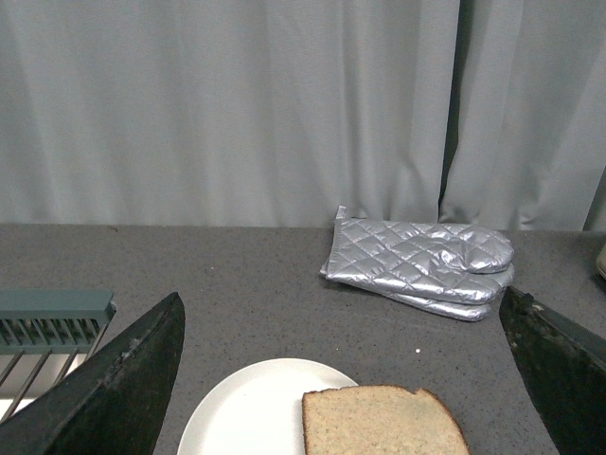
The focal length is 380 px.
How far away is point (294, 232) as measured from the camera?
2.067 ft

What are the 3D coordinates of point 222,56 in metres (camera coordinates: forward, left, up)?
(0.507, 0.109, 0.238)

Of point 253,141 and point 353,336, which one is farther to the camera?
point 253,141

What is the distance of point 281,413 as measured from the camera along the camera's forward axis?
1.200 feet

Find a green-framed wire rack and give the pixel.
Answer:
[47,323]

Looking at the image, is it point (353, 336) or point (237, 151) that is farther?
point (237, 151)

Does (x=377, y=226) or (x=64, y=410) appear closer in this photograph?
(x=64, y=410)

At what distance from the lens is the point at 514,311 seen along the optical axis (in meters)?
0.09

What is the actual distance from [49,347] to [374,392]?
0.39 meters

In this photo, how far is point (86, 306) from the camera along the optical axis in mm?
442

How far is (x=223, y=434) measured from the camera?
34.8cm

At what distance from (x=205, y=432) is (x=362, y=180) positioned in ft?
1.35

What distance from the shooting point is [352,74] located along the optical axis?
51.7cm

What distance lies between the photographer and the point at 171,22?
0.49m

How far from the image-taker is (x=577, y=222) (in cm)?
63.9

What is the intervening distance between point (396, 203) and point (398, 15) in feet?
0.89

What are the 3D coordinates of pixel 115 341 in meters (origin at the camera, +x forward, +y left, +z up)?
(0.077, 0.038, -0.022)

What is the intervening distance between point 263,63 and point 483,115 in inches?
12.40
